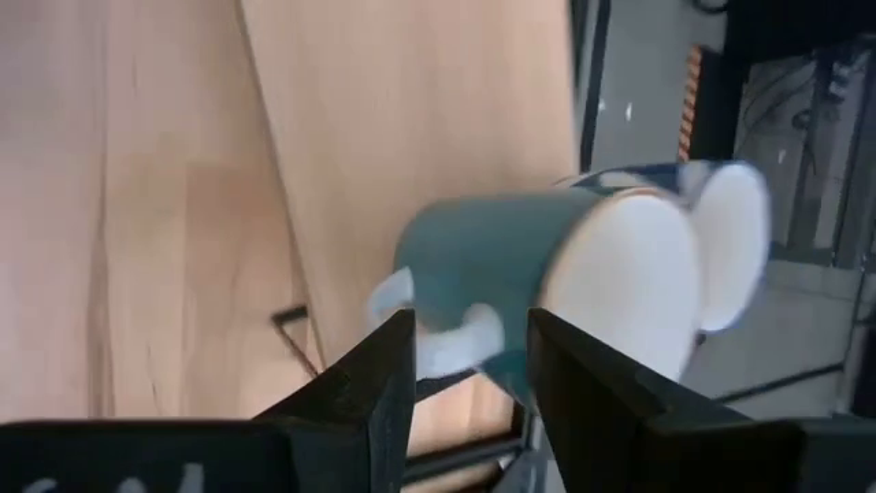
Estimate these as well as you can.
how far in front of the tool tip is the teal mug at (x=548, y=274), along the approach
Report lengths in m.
0.047 m forward.
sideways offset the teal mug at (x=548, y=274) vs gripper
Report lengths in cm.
Approximately 2.9 cm right.
